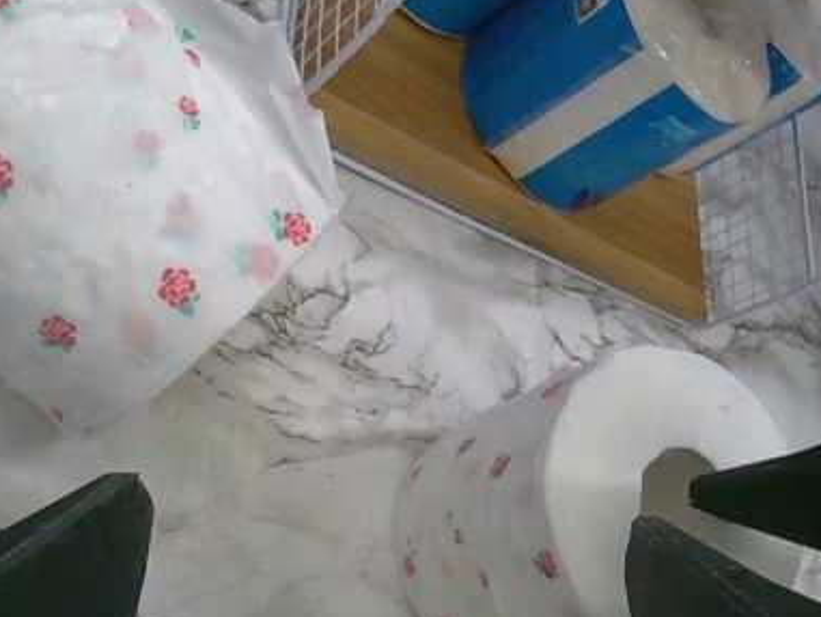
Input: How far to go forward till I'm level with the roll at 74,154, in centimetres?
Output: 9 cm
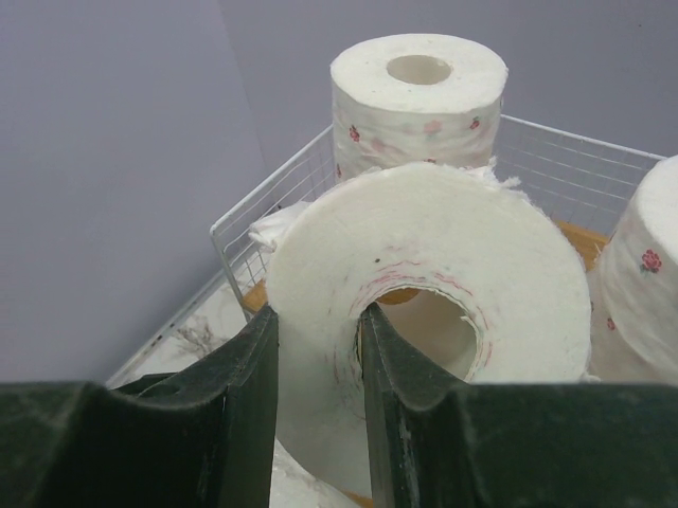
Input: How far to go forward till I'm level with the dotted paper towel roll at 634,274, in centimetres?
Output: 2 cm
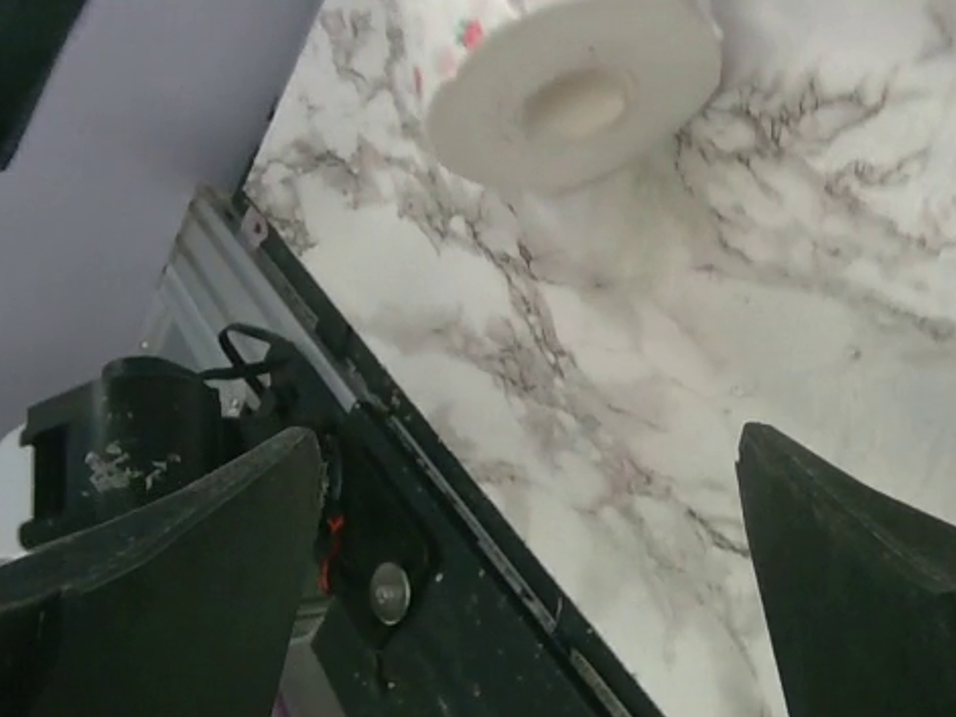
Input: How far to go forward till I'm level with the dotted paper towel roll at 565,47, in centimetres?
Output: 16 cm
